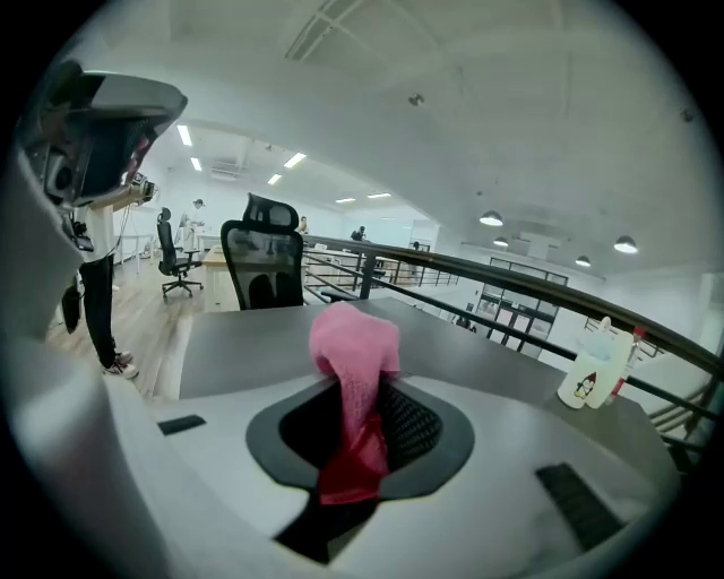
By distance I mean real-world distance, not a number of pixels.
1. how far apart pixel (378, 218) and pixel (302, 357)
approx. 6.50 m
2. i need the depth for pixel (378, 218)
approx. 6.19 m
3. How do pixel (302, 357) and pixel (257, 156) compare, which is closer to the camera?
pixel (302, 357)
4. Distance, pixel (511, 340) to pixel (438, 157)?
approx. 7.41 m
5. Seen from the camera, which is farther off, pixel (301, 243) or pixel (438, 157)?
pixel (438, 157)
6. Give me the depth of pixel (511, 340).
approx. 5.73 m
